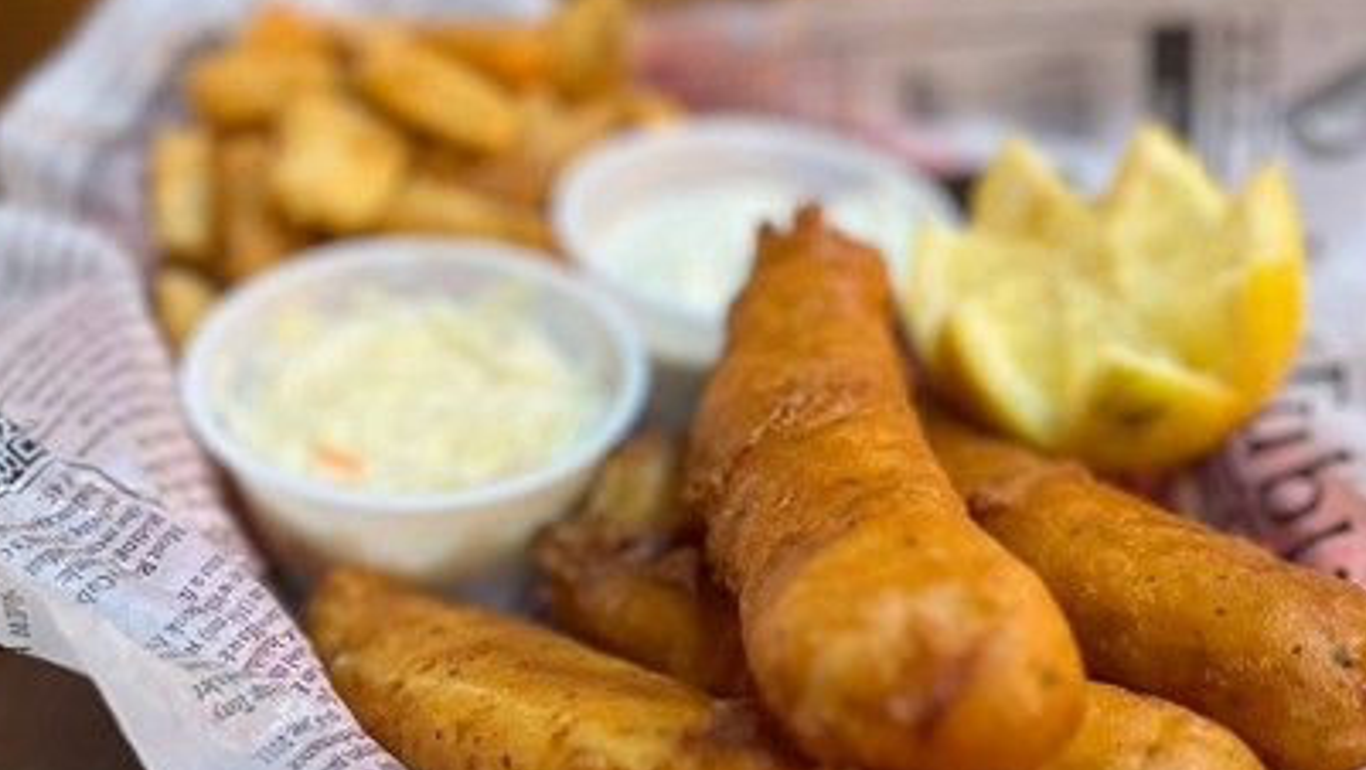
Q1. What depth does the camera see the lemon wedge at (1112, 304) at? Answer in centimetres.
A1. 48.6 cm.

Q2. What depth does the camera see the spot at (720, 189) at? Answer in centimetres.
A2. 58.1 cm.

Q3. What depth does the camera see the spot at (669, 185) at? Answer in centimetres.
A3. 58.1 cm.

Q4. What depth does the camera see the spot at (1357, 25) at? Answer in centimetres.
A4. 56.5 cm.

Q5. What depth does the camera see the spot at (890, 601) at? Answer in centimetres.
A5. 36.2 cm.

